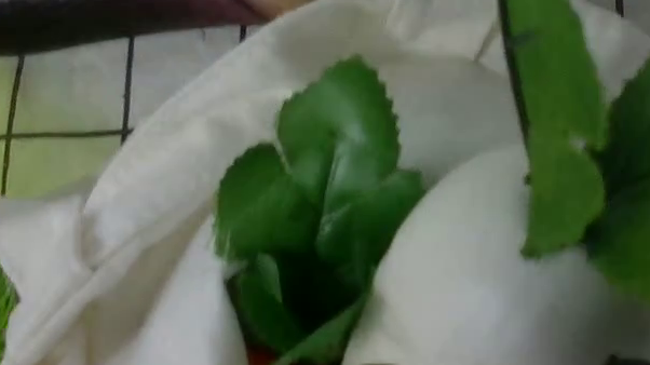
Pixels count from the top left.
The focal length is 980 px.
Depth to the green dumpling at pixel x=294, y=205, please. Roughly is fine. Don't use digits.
not in this picture
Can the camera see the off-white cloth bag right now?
yes
